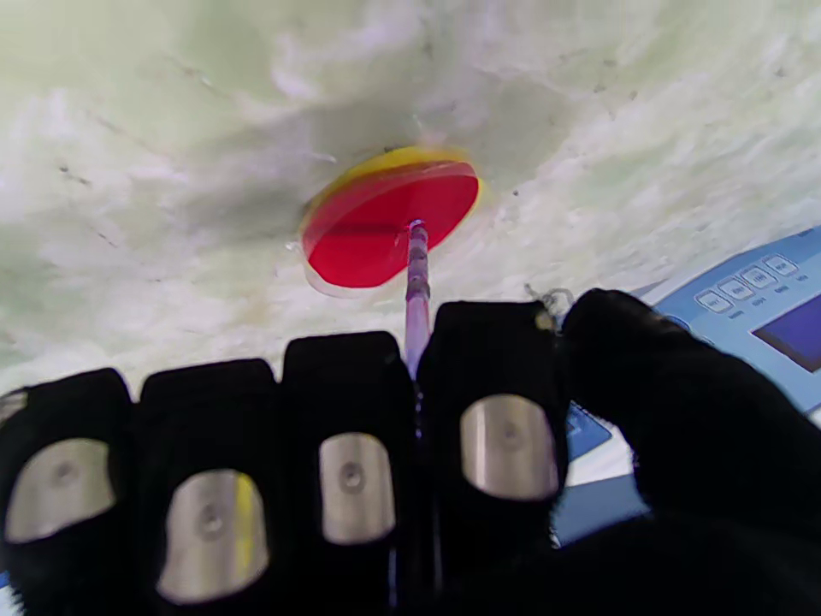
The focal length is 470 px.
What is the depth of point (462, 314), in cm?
8.0
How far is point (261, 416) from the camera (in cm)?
6.9
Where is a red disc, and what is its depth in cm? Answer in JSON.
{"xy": [357, 228], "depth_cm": 18.5}
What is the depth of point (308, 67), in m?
0.12
